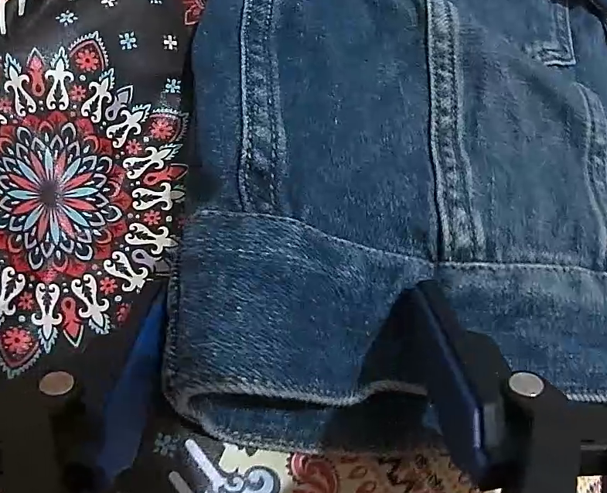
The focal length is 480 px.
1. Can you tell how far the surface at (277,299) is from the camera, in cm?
Approximately 10.8 cm
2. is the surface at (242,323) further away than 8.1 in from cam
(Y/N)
N
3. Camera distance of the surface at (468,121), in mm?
Approximately 142 mm
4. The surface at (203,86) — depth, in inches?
Approximately 5.3 in
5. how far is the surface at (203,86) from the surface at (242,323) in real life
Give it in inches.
Approximately 2.9 in
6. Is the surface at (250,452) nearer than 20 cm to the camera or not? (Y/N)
Y
